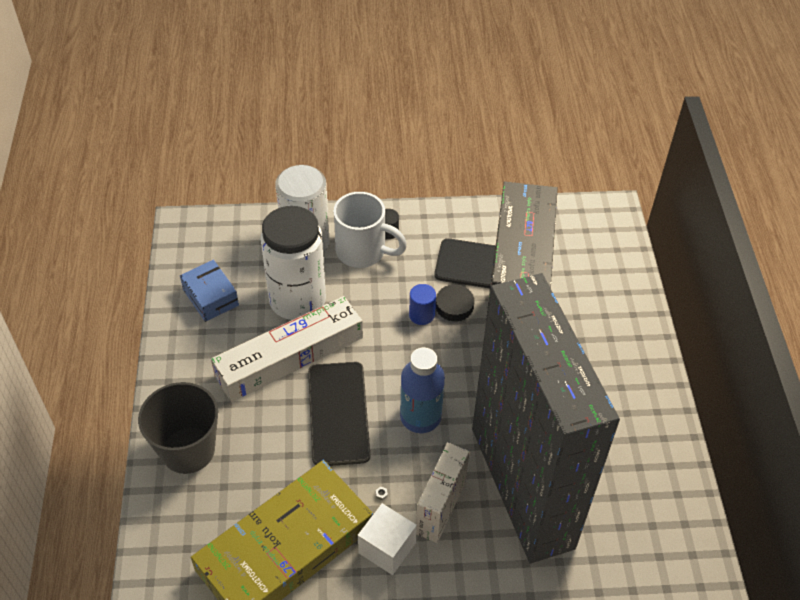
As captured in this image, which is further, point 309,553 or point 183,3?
point 183,3

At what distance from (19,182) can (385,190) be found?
32.38 inches

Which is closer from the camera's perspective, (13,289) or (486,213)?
(486,213)

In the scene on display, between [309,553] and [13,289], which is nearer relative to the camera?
[309,553]

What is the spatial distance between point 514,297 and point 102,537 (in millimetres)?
1091

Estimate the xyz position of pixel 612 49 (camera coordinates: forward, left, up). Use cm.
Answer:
(267.5, -54.2, 63.9)

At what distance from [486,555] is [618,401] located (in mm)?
270

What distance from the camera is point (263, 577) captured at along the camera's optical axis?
111.7cm

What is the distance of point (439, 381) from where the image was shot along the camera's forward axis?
1.210 m

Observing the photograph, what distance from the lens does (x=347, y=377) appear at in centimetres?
131.2

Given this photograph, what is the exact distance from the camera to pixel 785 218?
7.615 ft

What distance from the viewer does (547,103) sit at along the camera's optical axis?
8.348 feet

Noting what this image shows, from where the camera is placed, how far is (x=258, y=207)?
1500 mm

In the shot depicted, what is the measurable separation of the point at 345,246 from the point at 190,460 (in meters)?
0.368

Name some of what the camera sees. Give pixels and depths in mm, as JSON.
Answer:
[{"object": "box", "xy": [209, 290], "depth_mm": 1364}, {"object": "bottle", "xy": [422, 392], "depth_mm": 1205}]

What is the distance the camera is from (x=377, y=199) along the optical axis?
4.609ft

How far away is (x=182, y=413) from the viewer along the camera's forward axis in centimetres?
125.0

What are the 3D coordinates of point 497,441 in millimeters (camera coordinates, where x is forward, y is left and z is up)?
(1176, -109, -159)
